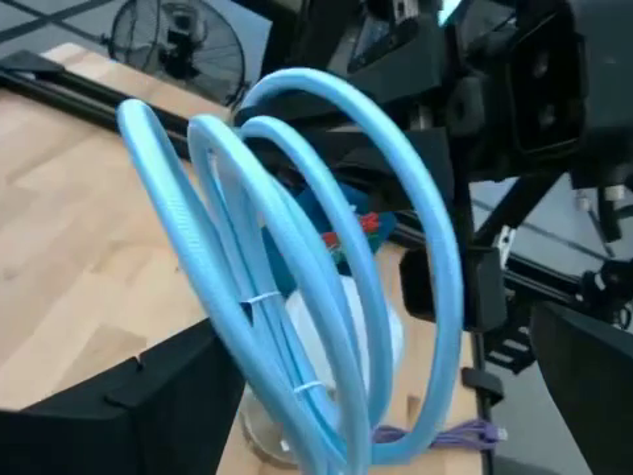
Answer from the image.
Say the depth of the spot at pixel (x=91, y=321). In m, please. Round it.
around 0.43 meters
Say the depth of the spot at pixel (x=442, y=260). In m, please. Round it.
around 0.11 meters
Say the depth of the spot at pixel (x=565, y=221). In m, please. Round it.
around 2.80 meters
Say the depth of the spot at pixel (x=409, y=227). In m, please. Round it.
around 0.69 meters
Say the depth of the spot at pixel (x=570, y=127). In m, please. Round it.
around 0.14 meters
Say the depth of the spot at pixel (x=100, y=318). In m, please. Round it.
around 0.43 meters
